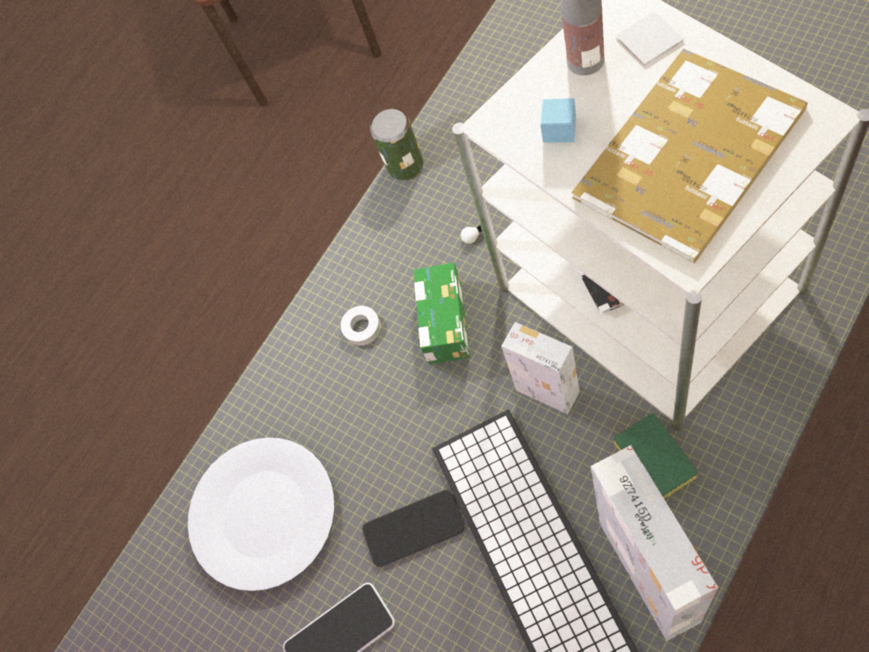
From the phone at (345, 625) to the keyboard at (529, 542) it is 0.9 feet.
From the box at (542, 367) to the tile at (649, 38) it is 1.4 feet.
From the spot at pixel (72, 143) to the spot at pixel (41, 37) it is 1.7 feet.
From the spot at pixel (827, 115) to the spot at pixel (813, 293) it is 1.4 feet.
From the spot at pixel (529, 364) to the spot at pixel (282, 549) it is 1.5 feet.
The spot at pixel (529, 364) lies at roughly 4.2 feet from the camera.
